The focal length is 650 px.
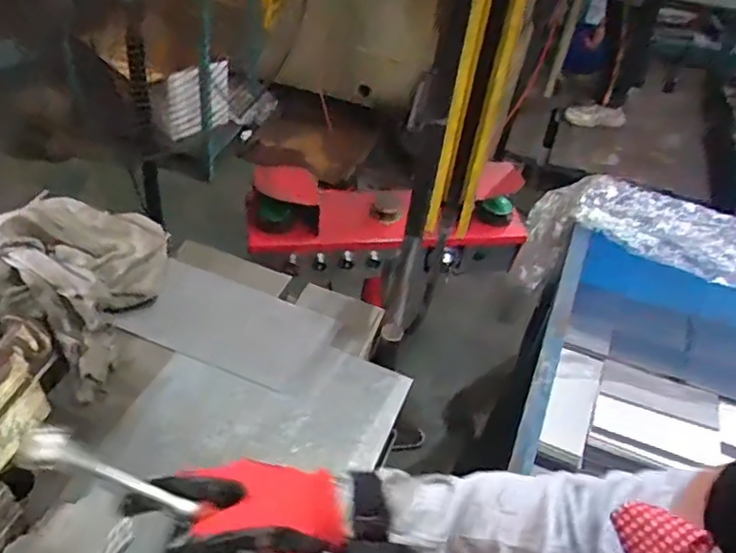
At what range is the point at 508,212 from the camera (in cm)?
134.9

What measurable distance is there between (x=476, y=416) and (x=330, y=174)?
136.2 centimetres

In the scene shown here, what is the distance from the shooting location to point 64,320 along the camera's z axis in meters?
0.73

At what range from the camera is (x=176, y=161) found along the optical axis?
263.6 centimetres

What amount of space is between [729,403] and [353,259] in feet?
3.17

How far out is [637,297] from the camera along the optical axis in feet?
5.50

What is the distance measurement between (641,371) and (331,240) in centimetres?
84.9

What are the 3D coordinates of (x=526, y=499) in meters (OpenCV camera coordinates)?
(0.108, 0.153, 0.452)

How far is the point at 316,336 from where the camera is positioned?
2.529 feet

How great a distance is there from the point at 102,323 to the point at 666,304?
1.43m

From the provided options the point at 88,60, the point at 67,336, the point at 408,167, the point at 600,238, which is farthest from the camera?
the point at 408,167

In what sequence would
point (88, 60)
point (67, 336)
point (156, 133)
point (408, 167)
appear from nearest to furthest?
point (67, 336) → point (88, 60) → point (156, 133) → point (408, 167)

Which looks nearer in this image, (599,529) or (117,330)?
(599,529)

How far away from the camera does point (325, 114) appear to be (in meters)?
2.86

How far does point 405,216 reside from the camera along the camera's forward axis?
52.18 inches

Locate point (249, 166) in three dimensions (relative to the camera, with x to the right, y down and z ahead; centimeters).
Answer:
(-53.3, -49.5, 290.8)

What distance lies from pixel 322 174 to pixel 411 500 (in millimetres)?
2464

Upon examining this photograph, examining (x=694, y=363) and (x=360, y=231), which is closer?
(x=360, y=231)

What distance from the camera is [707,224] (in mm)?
1559

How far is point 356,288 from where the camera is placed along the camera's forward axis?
136.8 cm

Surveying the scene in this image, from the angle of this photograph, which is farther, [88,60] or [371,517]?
[88,60]

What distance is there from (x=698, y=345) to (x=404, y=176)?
1.54m

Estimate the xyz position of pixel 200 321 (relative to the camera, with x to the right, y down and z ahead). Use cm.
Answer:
(-20.0, 5.4, 76.6)
